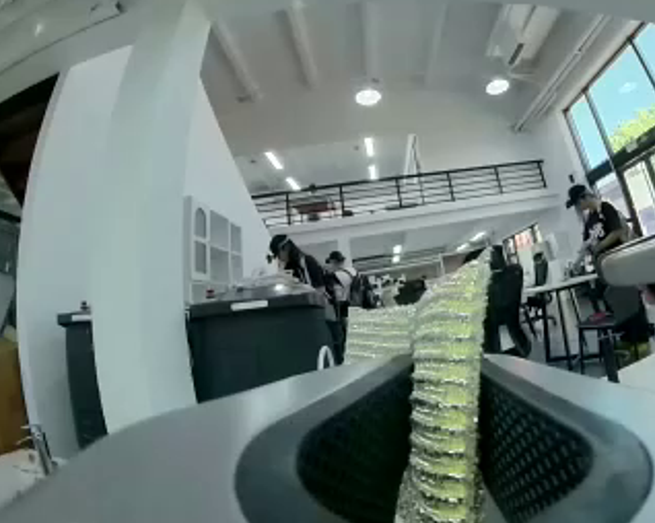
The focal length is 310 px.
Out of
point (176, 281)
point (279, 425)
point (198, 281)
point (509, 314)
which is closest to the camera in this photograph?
point (279, 425)

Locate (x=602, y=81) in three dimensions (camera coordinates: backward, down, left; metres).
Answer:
(-3.602, -3.361, -4.964)

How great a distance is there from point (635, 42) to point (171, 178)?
20.952 feet

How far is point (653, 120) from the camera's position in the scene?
274.5 cm

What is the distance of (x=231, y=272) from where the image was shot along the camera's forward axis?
2.993m

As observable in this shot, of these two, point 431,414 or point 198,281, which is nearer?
point 431,414

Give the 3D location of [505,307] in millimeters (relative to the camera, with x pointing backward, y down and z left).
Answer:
(-1683, 321, -1048)

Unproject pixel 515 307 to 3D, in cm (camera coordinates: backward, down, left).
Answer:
(-167.7, 32.9, -112.1)

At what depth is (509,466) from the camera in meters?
0.078

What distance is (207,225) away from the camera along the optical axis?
8.549ft

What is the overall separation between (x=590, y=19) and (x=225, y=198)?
5.754m

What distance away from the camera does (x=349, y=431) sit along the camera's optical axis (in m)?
0.089

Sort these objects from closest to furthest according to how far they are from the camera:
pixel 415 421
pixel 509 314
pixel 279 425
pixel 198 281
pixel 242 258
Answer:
pixel 279 425 → pixel 415 421 → pixel 509 314 → pixel 198 281 → pixel 242 258

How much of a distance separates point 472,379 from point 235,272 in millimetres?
3114

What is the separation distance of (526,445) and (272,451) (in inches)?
2.61

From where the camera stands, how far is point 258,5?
46.79 inches

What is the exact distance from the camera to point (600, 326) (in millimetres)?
1631

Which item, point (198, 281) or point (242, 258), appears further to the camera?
point (242, 258)

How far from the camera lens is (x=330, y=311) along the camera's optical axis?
1309 mm

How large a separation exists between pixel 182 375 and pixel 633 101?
21.604 ft

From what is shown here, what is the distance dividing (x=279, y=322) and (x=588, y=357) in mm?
2454

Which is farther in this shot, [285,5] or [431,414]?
[285,5]

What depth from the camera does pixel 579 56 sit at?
3.409m
